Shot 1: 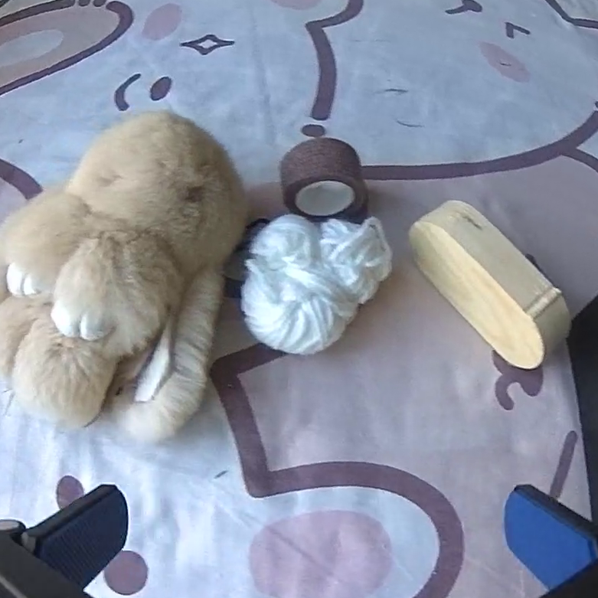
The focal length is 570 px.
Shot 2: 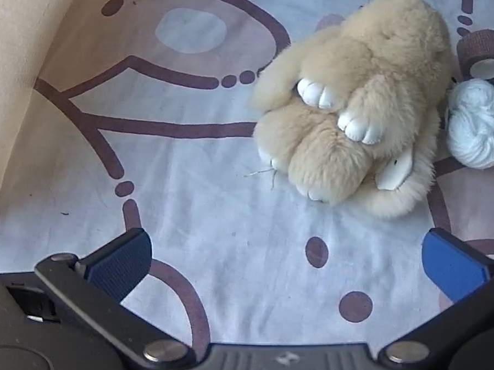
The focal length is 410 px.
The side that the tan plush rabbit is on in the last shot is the right.
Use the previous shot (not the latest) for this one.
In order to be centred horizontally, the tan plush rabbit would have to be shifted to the right.
